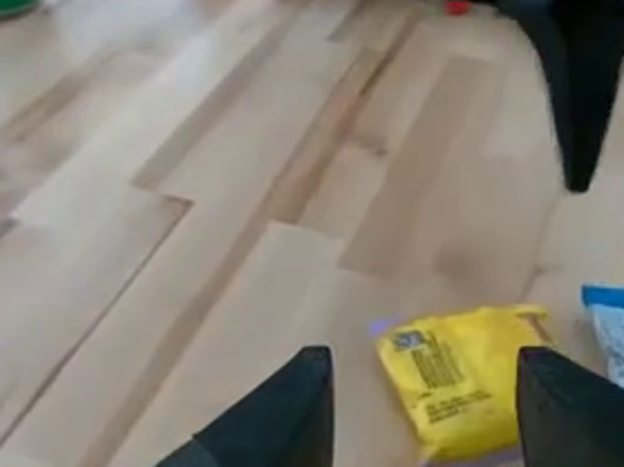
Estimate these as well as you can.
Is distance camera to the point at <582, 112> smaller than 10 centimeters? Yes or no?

No

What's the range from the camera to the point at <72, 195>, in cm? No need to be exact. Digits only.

40

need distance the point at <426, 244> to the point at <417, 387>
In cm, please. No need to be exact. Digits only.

10

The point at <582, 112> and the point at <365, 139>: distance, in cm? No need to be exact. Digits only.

16

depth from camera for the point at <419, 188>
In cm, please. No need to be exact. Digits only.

39

